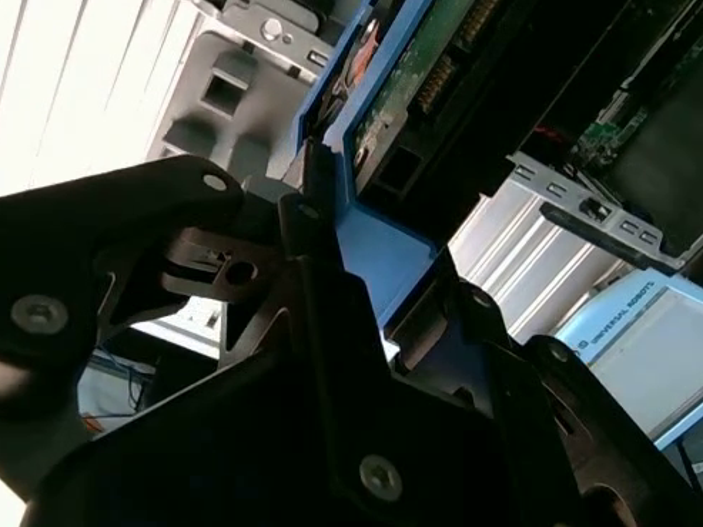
Which would the camera see as farther away: the point at [13, 90] or the point at [589, 422]? the point at [13, 90]
Which would the camera see as farther away: the point at [318, 429] or the point at [184, 197]? the point at [184, 197]
Which would the camera see as farther away: the point at [10, 252] or the point at [605, 157]? the point at [605, 157]
